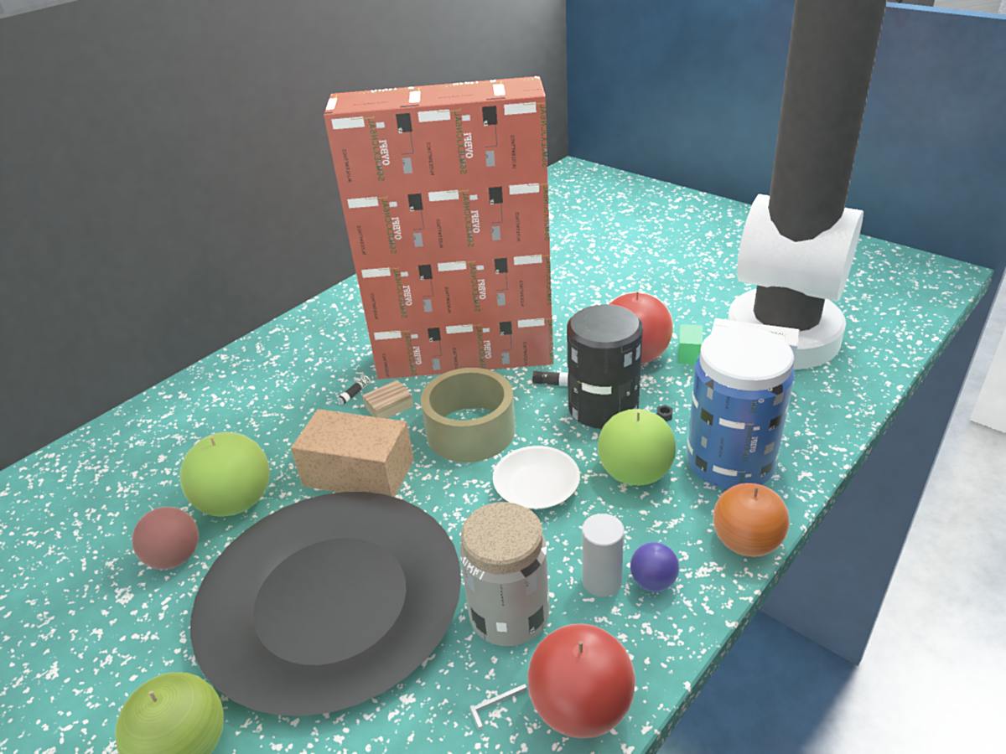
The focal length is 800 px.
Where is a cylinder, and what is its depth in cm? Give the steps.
Position in the image: (602, 555)
Endpoints: (602, 513), (602, 596)
Span in the image = 596 - 513 = 83 px
Physical span ≈ 7.1 cm
Depth = focal length * physical span / span in the image = 800 * 7.1 / 83 = 68.4 cm
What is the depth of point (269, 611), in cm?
66.4
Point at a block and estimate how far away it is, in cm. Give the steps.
Position in the image: (690, 343)
Endpoints: (689, 364), (691, 325)
Span in the image = sqrt((691 - 689)^2 + (364 - 325)^2) = 39 px
Physical span ≈ 4.4 cm
Depth = focal length * physical span / span in the image = 800 * 4.4 / 39 = 90.3 cm
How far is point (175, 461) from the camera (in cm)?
82.4
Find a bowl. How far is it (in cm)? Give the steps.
Position in the image: (536, 477)
Endpoints: (493, 477), (578, 477)
Span in the image = 578 - 493 = 85 px
Physical span ≈ 8.1 cm
Depth = focal length * physical span / span in the image = 800 * 8.1 / 85 = 76.2 cm
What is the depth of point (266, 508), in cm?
76.3
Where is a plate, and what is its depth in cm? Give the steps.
Position in the image: (325, 603)
Endpoints: (199, 666), (451, 540)
Span in the image = sqrt((451 - 199)^2 + (666 - 540)^2) = 282 px
Physical span ≈ 22.0 cm
Depth = focal length * physical span / span in the image = 800 * 22.0 / 282 = 62.4 cm
